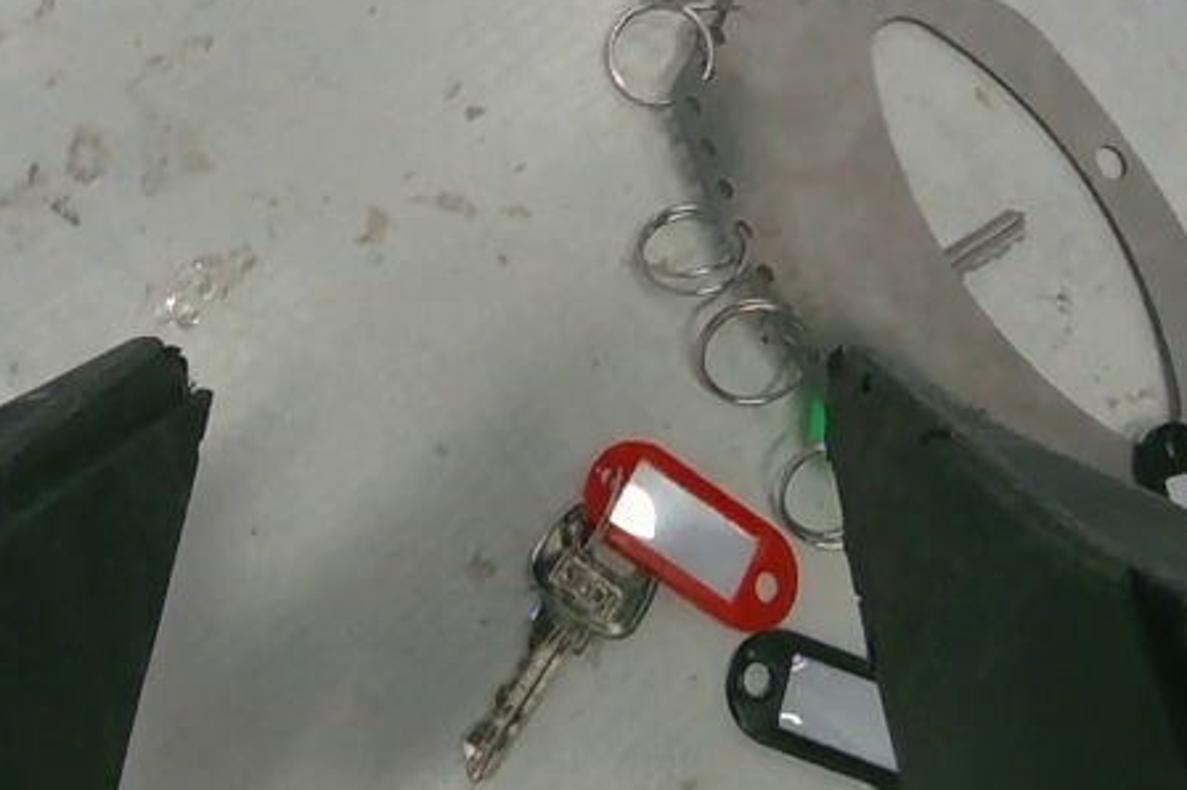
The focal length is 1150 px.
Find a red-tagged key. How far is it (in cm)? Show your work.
Pixel: (684, 534)
Edges: (592, 467), (790, 604)
Size in pixels = √((790 − 592)² + (604 − 467)²) = 241 px
Actual size ≈ 4.8 cm
Distance = focal length × actual size / size in pixels = 1150 × 4.8 / 241 = 22.9 cm
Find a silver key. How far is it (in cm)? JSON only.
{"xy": [592, 603], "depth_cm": 21.7}
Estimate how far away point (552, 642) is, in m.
0.21
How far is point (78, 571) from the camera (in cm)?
11.2
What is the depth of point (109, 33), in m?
0.22
